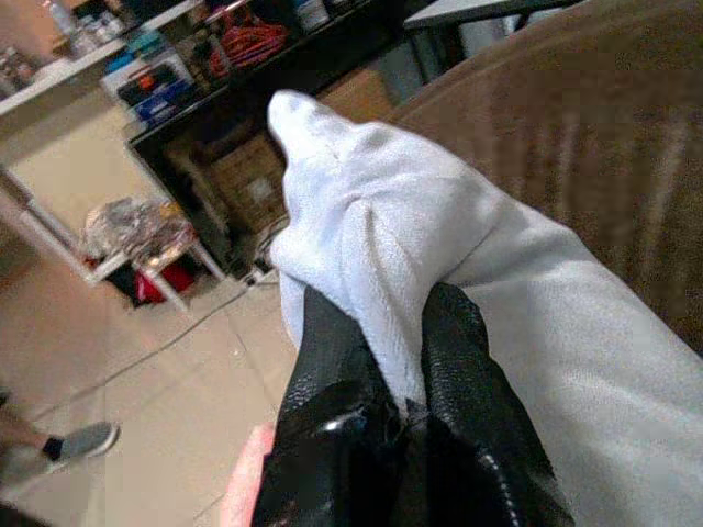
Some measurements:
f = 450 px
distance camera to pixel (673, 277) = 394 mm
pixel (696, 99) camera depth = 356 mm
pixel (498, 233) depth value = 114 mm
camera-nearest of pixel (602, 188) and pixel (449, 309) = pixel (449, 309)
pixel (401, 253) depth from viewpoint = 77 mm
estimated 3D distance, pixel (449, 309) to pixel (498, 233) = 47 mm
